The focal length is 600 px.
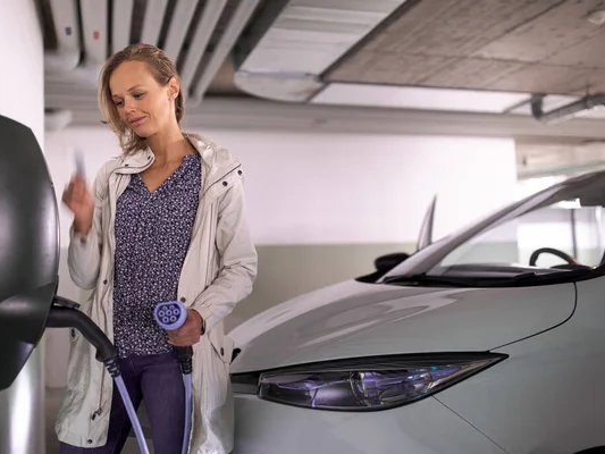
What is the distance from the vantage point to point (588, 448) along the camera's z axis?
138 centimetres

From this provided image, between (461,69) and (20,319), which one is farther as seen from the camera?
(461,69)

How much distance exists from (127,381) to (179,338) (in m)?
0.20

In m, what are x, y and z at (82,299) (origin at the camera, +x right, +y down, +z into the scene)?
(-0.56, 0.18, 1.52)

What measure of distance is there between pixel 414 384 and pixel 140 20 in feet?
10.2

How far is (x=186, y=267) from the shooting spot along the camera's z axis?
4.09 ft

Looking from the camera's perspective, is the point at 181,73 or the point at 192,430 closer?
the point at 192,430

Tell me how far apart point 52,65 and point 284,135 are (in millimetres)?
2441

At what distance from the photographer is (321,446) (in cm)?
138

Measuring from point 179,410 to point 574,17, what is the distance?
3318mm

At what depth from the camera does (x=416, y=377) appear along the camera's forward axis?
141 cm

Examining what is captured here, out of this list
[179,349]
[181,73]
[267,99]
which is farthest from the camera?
[267,99]

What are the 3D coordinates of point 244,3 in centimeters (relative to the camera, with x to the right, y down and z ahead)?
(-28, -109, 295)

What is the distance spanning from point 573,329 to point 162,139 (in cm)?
104

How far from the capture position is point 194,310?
3.86ft

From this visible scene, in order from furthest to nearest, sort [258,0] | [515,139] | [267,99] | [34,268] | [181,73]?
[515,139]
[267,99]
[181,73]
[258,0]
[34,268]

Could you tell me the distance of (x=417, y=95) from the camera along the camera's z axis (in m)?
5.04

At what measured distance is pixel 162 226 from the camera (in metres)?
1.26

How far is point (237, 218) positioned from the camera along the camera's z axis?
130 centimetres

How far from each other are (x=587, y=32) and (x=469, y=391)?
318cm

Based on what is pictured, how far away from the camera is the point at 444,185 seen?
6.11 meters

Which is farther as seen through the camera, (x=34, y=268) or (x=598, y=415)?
(x=598, y=415)

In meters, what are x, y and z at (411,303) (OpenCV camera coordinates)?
(0.30, 0.21, 1.68)
